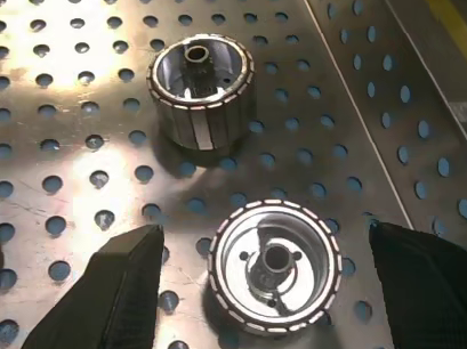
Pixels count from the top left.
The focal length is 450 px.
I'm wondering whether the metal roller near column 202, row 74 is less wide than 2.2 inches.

yes

